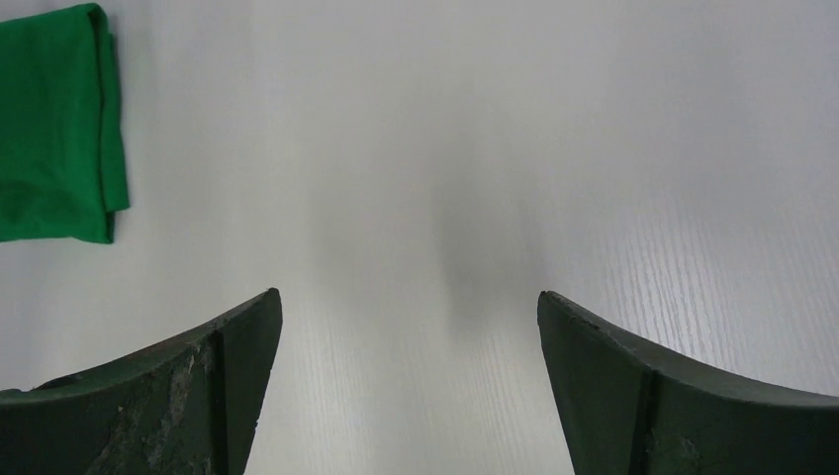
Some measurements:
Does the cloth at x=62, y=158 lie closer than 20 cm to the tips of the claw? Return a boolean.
false
